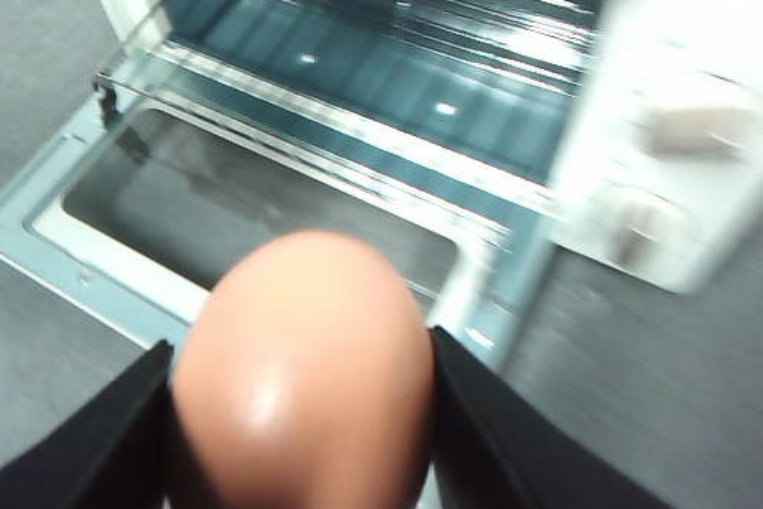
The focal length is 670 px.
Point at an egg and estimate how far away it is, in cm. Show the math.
Position in the image: (302, 382)
Edges: (172, 392), (431, 392)
Size in pixels = 431 − 172 = 259 px
Physical size ≈ 3.8 cm
Depth = focal length × physical size ÷ size in pixels = 670 × 3.8 ÷ 259 = 9.8 cm
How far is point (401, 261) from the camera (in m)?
0.390
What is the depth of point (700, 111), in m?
0.237
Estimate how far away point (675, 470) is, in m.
0.316
